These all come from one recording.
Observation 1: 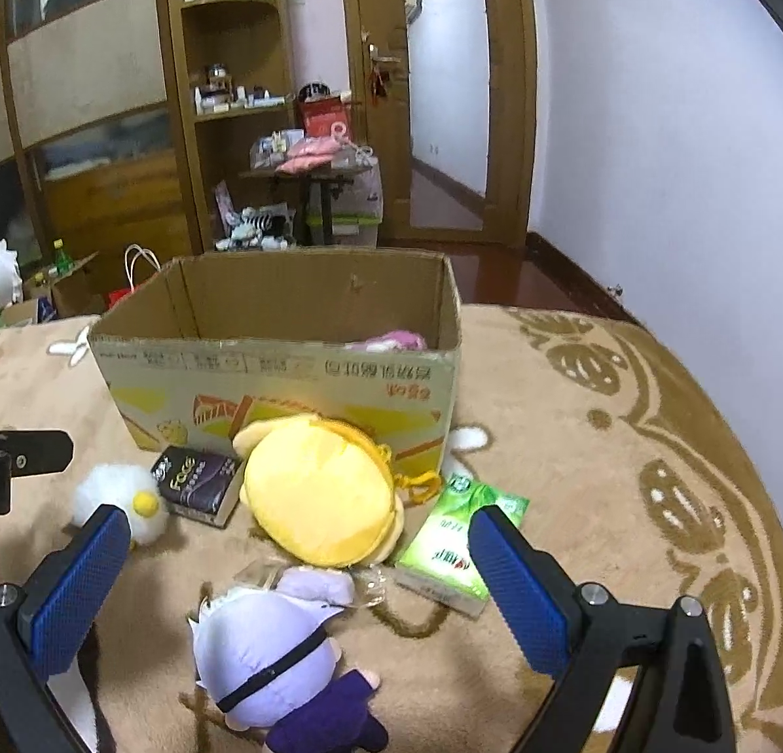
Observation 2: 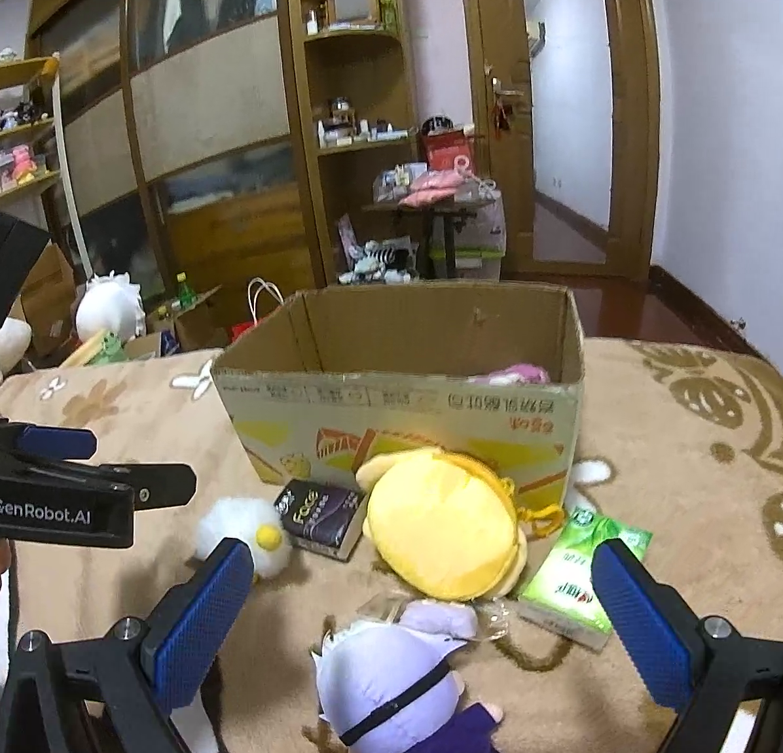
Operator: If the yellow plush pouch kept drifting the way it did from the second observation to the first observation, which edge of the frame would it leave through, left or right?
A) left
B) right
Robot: A
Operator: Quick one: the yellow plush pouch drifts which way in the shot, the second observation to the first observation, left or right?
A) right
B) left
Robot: B
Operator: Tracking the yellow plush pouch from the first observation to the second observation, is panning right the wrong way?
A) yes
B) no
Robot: B
